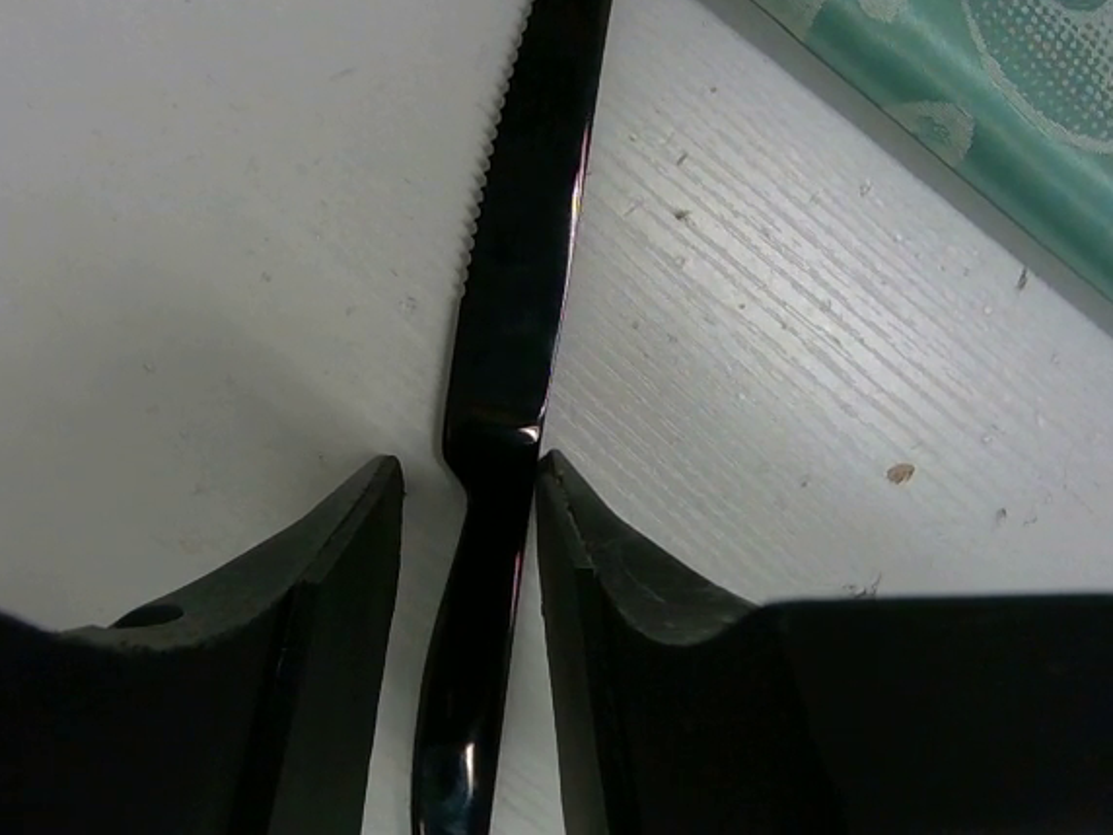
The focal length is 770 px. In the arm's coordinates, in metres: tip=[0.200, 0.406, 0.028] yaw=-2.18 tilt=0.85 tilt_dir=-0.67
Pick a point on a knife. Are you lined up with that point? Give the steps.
Knife: pixel (536, 174)
Going straight down, the gripper lands at: (467, 471)
Gap right in the image ≈ 0.014 m
Gap up in the image ≈ 0.057 m
Image right, in the arm's axes = (cos(yaw), sin(yaw)) = (cos(-2.18), sin(-2.18)) = (-0.572, -0.820)
Image up, in the arm's axes = (-sin(yaw), cos(yaw)) = (0.820, -0.572)
Move = gap right · image right + gap up · image up = 0.014 · (-0.572, -0.820) + 0.057 · (0.820, -0.572) = (0.039, -0.044) m
Target = tip + move = (0.200, 0.406) + (0.039, -0.044) = (0.239, 0.362) m
Length of the move = √(0.039² + (-0.044)²) = 0.059 m
Lined up (within 0.02 m)? 0.059 ≥ 0.02, so no
